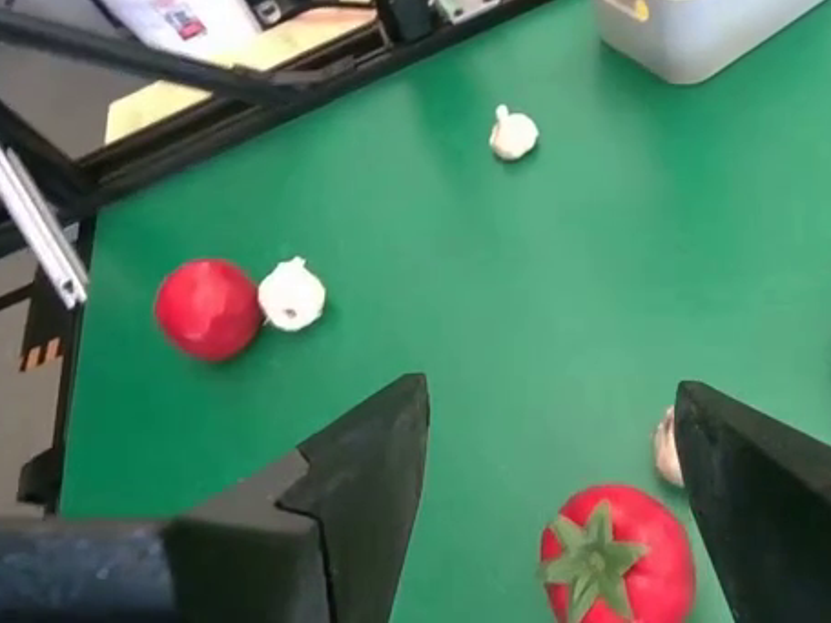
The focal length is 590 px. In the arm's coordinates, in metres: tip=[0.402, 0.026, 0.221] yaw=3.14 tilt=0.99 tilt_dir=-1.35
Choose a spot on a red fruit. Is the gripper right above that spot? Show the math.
Red fruit: pixel (615, 543)
Where the gripper would land: (652, 557)
Offset right in the image ≈ -0.014 m
Offset up in the image ≈ 0.005 m
Image right, in the arm's axes = (cos(yaw), sin(yaw)) = (cos(3.14), sin(3.14)) = (-1.000, 0.002)
Image up, in the arm's axes = (-sin(yaw), cos(yaw)) = (-0.002, -1.000)
Move = offset right × image right + offset up × image up = -0.014 × (-1.000, 0.002) + 0.005 × (-0.002, -1.000) = (0.014, -0.005) m
Goal = tip + move = (0.402, 0.026) + (0.014, -0.005) = (0.416, 0.021) m
Distance to move = √(0.014² + (-0.005)²) = 0.015 m
Lined up (within 0.02 m)? 0.015 < 0.02, so yes
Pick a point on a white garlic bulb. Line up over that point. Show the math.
White garlic bulb: pixel (512, 132)
Where the gripper would land: (652, 557)
Offset right in the image ≈ -0.062 m
Offset up in the image ≈ 0.306 m
Image right, in the arm's axes = (cos(yaw), sin(yaw)) = (cos(3.14), sin(3.14)) = (-1.000, 0.002)
Image up, in the arm's axes = (-sin(yaw), cos(yaw)) = (-0.002, -1.000)
Move = offset right × image right + offset up × image up = -0.062 × (-1.000, 0.002) + 0.306 × (-0.002, -1.000) = (0.061, -0.306) m
Goal = tip + move = (0.402, 0.026) + (0.061, -0.306) = (0.463, -0.280) m
Distance to move = √(0.061² + (-0.306)²) = 0.312 m
Already lined up (within 0.02 m)? 0.312 ≥ 0.02, so no
